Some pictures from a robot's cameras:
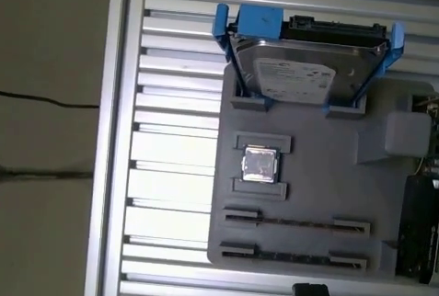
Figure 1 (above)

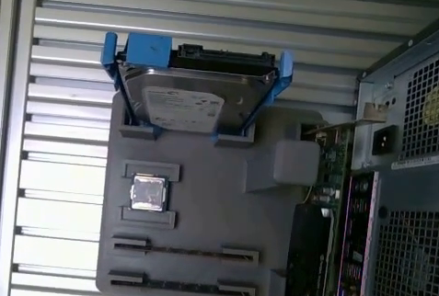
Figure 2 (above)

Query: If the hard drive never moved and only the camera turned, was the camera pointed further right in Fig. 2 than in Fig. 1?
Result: Yes
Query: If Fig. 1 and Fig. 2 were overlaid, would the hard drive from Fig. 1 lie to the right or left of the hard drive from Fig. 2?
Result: Right
